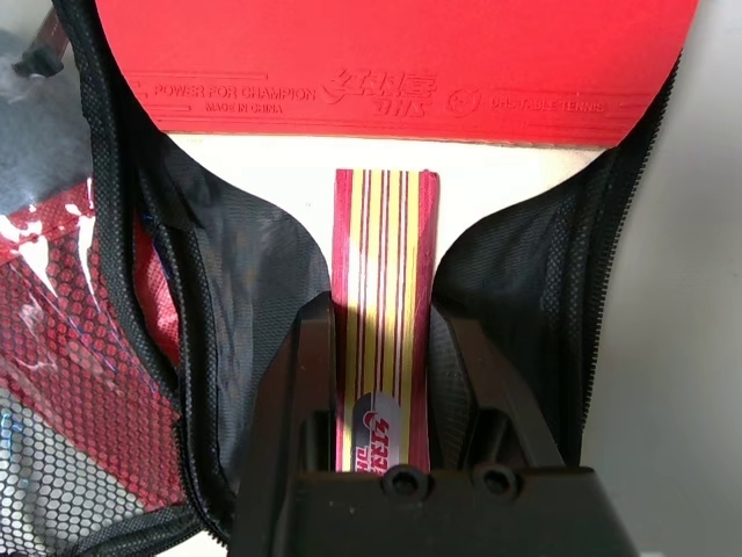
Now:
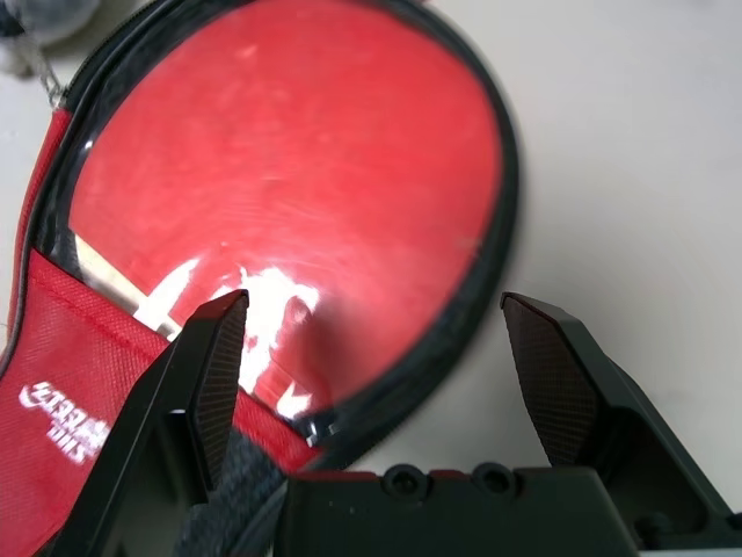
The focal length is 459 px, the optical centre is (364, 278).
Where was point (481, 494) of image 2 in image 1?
on the gripper
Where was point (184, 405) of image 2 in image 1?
on the gripper
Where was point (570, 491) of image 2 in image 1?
on the gripper
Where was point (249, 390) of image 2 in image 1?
hidden
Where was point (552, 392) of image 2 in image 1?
on the gripper
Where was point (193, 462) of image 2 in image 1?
on the gripper
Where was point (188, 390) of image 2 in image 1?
on the gripper
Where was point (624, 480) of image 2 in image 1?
on the gripper
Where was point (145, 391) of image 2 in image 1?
on the gripper
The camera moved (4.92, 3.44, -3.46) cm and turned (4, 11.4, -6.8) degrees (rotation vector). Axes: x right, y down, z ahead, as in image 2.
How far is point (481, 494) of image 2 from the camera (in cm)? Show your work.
Same point in image 1: it moves with the camera, so can't triangulate
Estimated depth ~ 6.2 cm
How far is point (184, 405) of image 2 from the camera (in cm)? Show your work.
Same point in image 1: it moves with the camera, so can't triangulate
Estimated depth ~ 8.0 cm
